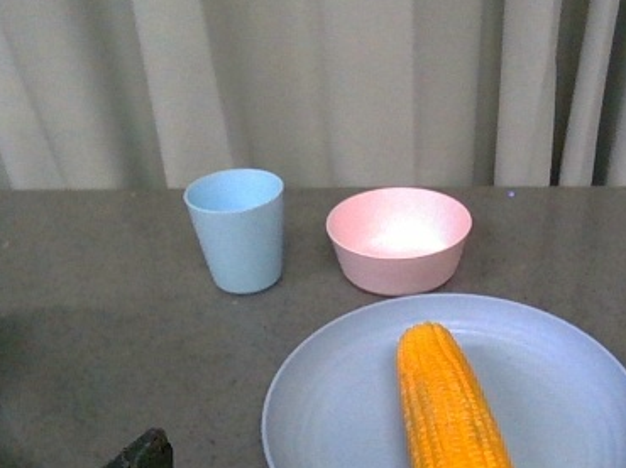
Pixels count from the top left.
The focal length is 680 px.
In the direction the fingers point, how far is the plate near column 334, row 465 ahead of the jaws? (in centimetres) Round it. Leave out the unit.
21
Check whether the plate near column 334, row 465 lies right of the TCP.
No
